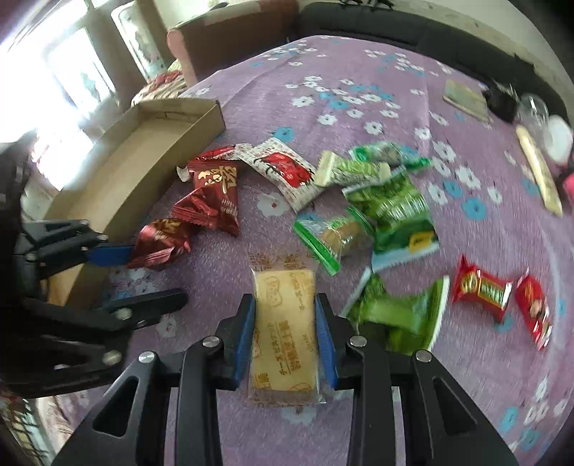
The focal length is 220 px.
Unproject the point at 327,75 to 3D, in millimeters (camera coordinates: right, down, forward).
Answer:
(65, -251, 257)

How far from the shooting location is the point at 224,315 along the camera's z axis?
131mm

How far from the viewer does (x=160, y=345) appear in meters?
0.127

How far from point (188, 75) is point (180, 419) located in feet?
4.771

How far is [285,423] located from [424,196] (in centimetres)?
18.1

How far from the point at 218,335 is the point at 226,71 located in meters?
0.436

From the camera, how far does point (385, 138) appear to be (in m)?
0.174

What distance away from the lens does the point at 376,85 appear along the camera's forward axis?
22.8cm

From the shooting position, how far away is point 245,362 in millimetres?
76

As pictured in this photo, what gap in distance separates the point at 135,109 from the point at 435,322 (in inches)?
17.12

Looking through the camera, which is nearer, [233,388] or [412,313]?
[233,388]

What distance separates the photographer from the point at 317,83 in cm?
24.3

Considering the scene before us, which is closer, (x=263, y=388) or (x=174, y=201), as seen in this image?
(x=263, y=388)

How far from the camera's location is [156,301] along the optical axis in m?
0.108

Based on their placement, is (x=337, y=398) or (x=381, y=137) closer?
(x=337, y=398)

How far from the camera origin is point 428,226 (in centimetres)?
11.1

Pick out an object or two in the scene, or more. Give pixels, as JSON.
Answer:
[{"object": "clear-wrapped yellow biscuit packet", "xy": [283, 323]}]

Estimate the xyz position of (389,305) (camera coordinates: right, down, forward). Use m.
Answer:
(0.051, 0.031, 0.096)
